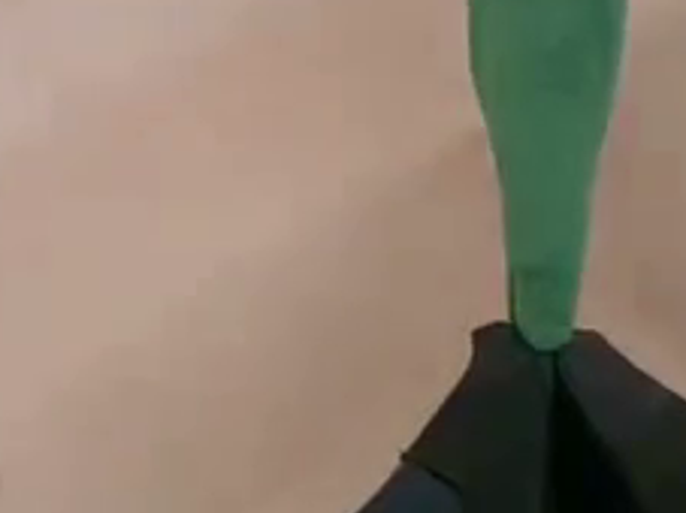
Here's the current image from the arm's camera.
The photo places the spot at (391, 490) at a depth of 7 cm.
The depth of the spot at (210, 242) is 23 cm.
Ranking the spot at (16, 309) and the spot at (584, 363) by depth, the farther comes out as the spot at (16, 309).
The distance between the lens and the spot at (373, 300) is 23 cm.
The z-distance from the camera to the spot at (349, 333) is 23 cm.
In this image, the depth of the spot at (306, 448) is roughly 22 cm.
